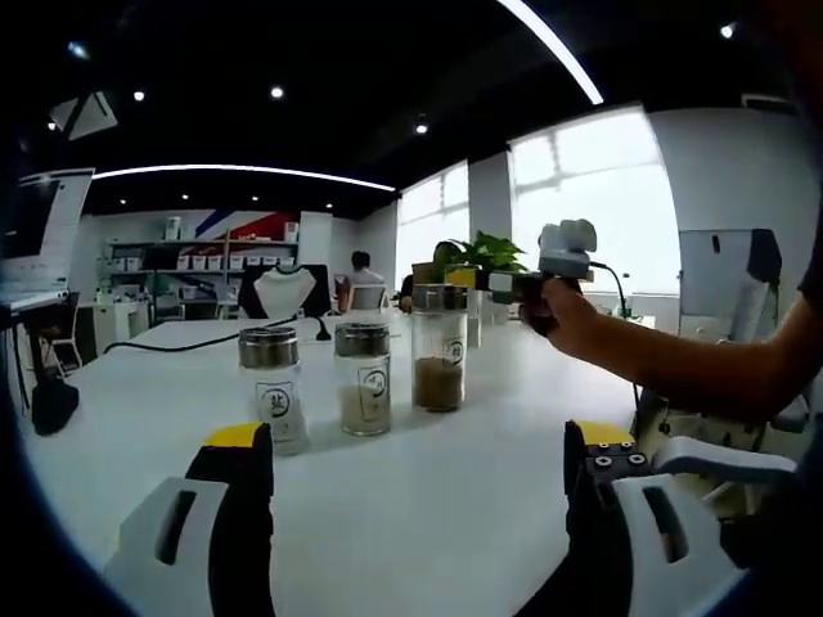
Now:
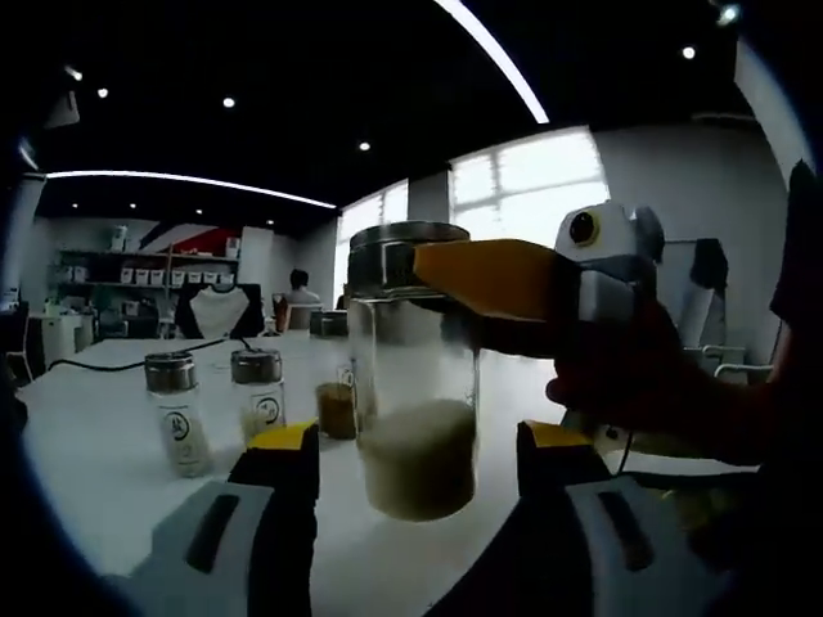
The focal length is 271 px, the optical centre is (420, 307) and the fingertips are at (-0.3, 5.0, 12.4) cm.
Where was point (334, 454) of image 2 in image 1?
[436, 427]
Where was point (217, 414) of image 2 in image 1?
[316, 389]
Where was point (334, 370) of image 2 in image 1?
[437, 344]
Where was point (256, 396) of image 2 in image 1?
[364, 369]
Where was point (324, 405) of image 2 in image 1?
[424, 379]
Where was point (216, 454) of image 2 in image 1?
[313, 431]
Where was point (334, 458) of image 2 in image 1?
[438, 431]
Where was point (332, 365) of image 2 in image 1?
[434, 339]
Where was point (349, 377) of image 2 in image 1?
[455, 350]
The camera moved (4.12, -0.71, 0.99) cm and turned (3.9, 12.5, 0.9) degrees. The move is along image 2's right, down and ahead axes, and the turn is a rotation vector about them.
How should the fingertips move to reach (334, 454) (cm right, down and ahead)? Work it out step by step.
Same point in image 1: (436, 427)
Lens distortion: too large to triangulate
Estimated depth: about 19.7 cm
Right of the camera: about -7.2 cm
Down from the camera: about 12.5 cm
Offset = (right, down, depth) - fingertips = (-7.2, 12.5, 19.7) - (-0.3, 5.0, 12.4) = (-6.9, 7.5, 7.3) cm
Would the fingertips close on that exact spot? no
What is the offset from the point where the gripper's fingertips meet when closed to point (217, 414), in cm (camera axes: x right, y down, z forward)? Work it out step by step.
Same point in image 1: (316, 389)
Lens distortion: too large to triangulate
Estimated depth: about 23.0 cm
Right of the camera: about -23.5 cm
Down from the camera: about 12.5 cm
Offset = (right, down, depth) - fingertips = (-23.5, 12.5, 23.0) - (-0.3, 5.0, 12.4) = (-23.2, 7.5, 10.6) cm
Would the fingertips close on that exact spot? no
